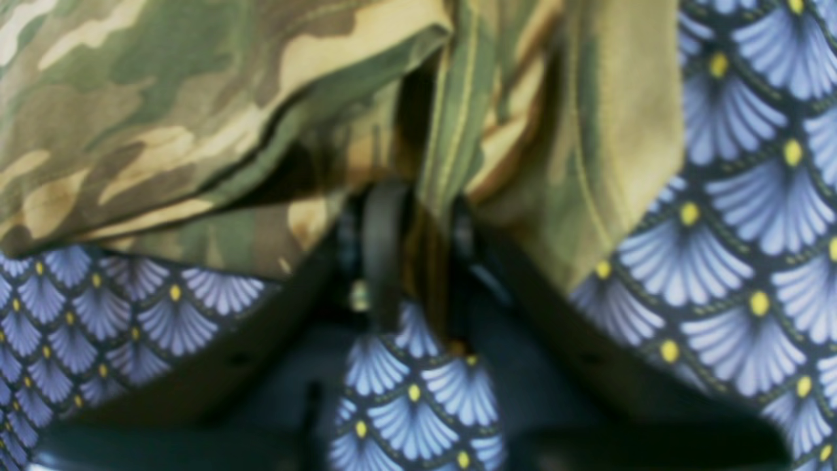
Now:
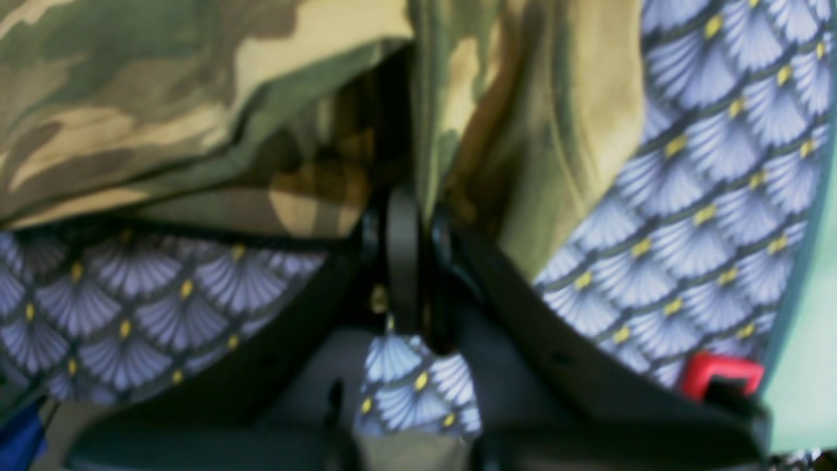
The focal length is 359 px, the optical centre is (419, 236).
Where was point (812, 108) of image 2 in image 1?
out of view
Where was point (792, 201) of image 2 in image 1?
out of view
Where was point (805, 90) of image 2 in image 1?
out of view
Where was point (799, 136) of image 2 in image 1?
out of view
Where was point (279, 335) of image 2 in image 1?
on the gripper
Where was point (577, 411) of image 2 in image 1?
on the gripper
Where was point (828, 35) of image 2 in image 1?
out of view
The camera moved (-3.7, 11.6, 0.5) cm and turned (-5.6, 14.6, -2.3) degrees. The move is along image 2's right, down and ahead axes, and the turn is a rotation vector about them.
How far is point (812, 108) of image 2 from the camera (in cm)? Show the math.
Match in image 1: out of view, so can't triangulate
Estimated depth ≈ 13.4 cm
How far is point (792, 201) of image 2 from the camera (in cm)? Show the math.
Match in image 1: out of view, so can't triangulate
Estimated depth ≈ 14.4 cm
